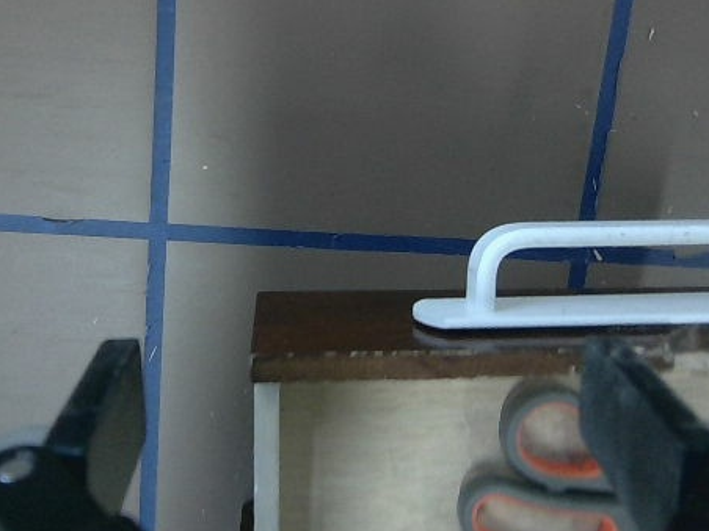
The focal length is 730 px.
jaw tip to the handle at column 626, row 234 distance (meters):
0.151
